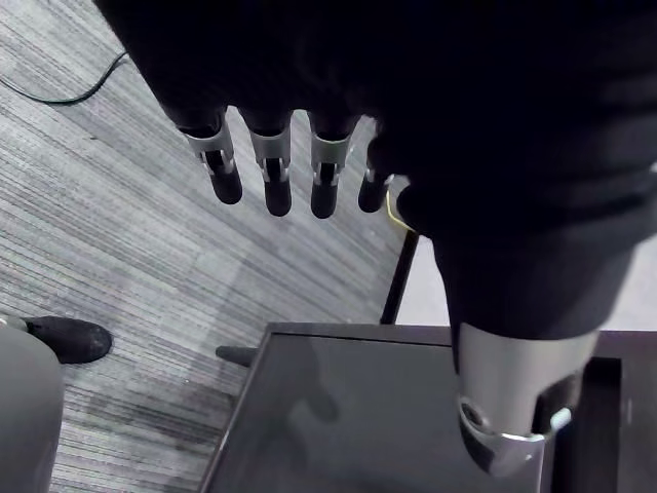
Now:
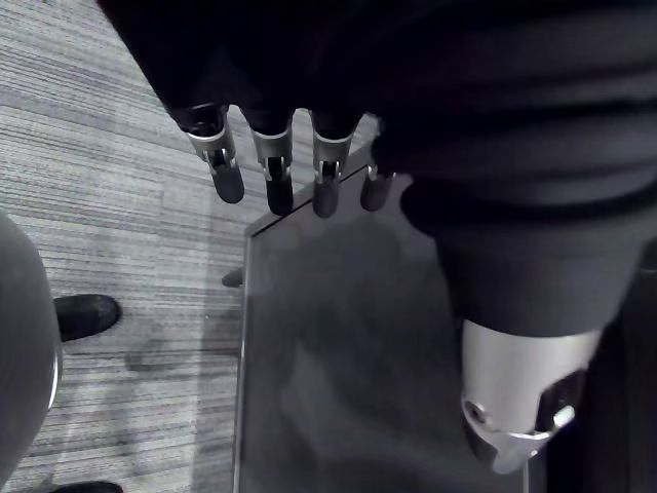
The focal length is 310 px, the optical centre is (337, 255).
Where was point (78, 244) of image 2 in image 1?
[103, 274]
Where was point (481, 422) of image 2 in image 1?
on the gripper
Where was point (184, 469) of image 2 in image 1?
out of view
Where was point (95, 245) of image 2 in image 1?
[118, 280]
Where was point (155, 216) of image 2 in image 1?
[183, 272]
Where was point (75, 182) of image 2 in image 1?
[129, 221]
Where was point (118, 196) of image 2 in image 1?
[159, 244]
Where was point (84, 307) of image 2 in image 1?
[80, 335]
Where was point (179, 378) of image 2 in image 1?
[132, 438]
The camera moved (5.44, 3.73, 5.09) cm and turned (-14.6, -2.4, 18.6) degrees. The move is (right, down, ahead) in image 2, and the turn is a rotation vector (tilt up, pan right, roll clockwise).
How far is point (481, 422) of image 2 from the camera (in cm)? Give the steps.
Same point in image 1: it moves with the camera, so can't triangulate
Estimated depth ≈ 8.2 cm
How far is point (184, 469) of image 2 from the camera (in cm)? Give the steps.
Same point in image 1: out of view, so can't triangulate
Estimated depth ≈ 55.1 cm
